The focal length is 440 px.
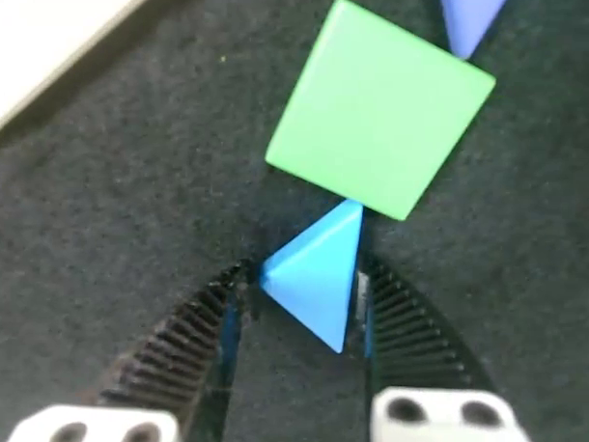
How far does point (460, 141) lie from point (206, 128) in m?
0.060

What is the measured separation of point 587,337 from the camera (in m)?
0.134

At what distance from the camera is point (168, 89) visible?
9.9cm

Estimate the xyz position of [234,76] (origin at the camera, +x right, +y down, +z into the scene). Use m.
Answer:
(-0.013, -0.032, 0.097)

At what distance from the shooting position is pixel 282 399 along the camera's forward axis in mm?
152

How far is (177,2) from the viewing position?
90mm

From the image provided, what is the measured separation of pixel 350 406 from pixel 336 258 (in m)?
0.067

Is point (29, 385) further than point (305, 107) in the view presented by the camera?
Yes

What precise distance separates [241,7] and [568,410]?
0.163m

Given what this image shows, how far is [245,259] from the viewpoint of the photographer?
123 mm

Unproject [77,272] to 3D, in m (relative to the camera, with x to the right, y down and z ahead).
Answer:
(-0.063, 0.015, 0.127)

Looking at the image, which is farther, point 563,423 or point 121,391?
point 563,423

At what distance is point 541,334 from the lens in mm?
134

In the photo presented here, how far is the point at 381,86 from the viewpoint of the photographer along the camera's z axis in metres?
0.091

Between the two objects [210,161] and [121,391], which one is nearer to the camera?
[121,391]

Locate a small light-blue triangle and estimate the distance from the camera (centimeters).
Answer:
[317,288], 11.8 centimeters

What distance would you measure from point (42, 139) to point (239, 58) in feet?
0.175

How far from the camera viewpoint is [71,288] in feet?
0.427

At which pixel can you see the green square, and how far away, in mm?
[378,108], 94 mm
